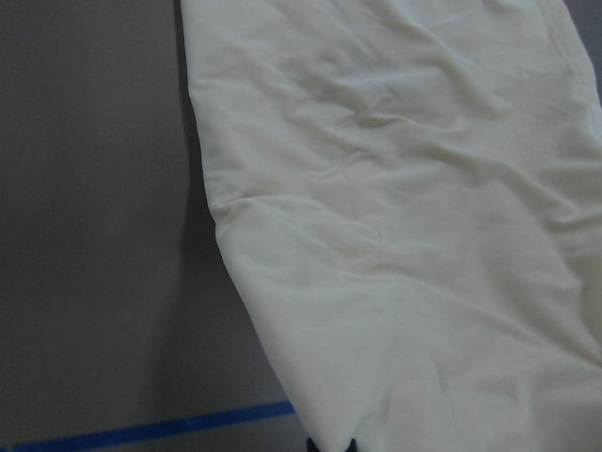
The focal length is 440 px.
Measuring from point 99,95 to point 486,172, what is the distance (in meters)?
0.270

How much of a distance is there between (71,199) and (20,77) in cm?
6.9

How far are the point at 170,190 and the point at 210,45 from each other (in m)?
0.091

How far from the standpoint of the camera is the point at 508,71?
342 millimetres

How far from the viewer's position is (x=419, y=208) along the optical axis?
1.024 feet

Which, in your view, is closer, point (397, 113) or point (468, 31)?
point (397, 113)

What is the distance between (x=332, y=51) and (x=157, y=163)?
0.446 feet

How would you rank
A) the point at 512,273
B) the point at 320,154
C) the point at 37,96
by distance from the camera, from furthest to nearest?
1. the point at 512,273
2. the point at 320,154
3. the point at 37,96

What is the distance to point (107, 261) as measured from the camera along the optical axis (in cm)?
25.4

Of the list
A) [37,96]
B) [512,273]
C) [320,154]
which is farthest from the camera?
[512,273]

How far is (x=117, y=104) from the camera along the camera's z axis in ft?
0.825

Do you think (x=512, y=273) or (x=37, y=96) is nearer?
(x=37, y=96)

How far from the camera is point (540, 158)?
346 millimetres

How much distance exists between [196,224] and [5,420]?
0.493 ft

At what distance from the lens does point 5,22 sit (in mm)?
232

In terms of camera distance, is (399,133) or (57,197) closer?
(57,197)

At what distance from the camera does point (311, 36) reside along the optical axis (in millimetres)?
287

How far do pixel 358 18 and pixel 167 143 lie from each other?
0.509 feet

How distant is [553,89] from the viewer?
0.354m

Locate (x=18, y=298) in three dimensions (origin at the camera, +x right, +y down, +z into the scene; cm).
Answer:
(-15.6, 3.9, 24.0)

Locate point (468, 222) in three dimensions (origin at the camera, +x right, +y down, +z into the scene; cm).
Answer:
(12.3, -0.4, 32.3)

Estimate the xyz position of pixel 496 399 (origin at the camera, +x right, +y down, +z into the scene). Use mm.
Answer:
(126, 111, 283)

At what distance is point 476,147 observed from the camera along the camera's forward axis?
0.328 m
